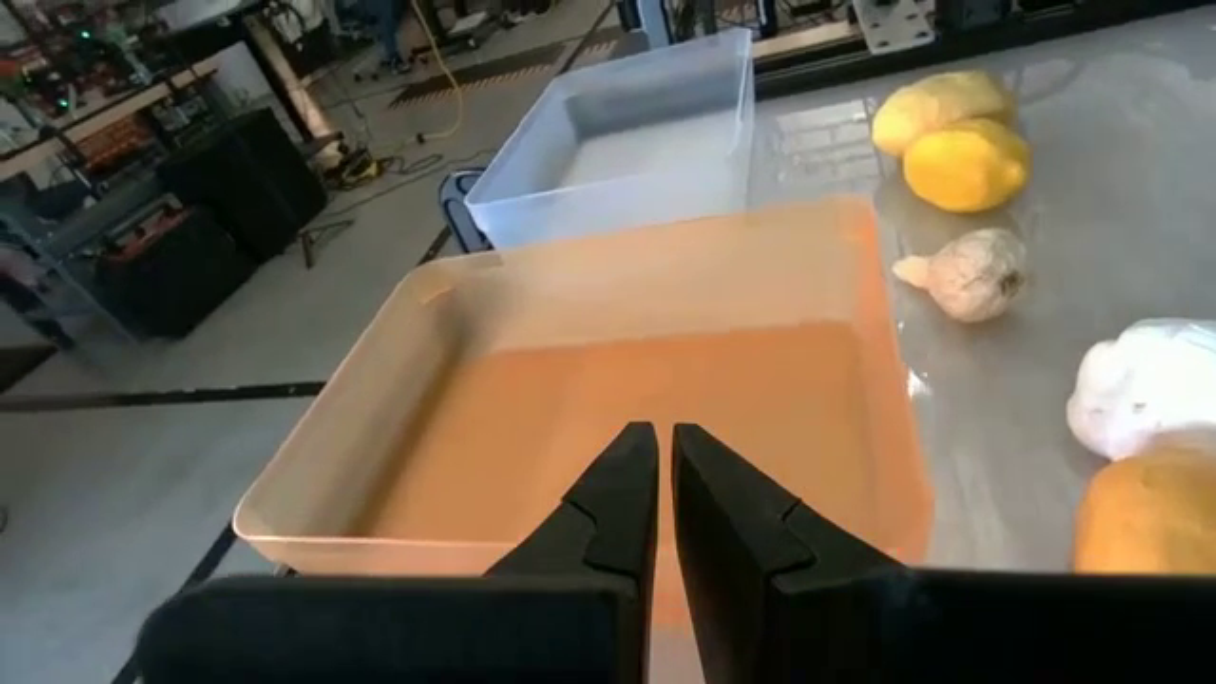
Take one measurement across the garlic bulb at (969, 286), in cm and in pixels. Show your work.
True size ~ 3.8 cm
Opposite edges: (951, 241), (982, 319)
Size in pixels = sqrt((982 - 951)**2 + (319 - 241)**2) = 84 px
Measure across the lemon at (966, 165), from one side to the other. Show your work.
True size ~ 4.8 cm
Opposite edges: (966, 122), (966, 211)
Size in pixels = 211 - 122 = 89 px
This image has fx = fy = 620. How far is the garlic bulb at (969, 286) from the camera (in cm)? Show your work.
Depth = focal length * true size / size in pixels = 620 * 3.8 / 84 = 28.0 cm
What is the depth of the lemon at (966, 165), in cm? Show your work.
Depth = focal length * true size / size in pixels = 620 * 4.8 / 89 = 33.4 cm
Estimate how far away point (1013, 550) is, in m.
0.21
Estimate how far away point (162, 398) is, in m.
2.31
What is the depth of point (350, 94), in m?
4.49
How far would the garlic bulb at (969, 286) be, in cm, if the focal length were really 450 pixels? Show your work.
Depth = focal length * true size / size in pixels = 450 * 3.8 / 84 = 20.4 cm
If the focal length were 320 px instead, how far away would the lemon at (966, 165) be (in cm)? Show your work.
Depth = focal length * true size / size in pixels = 320 * 4.8 / 89 = 17.3 cm
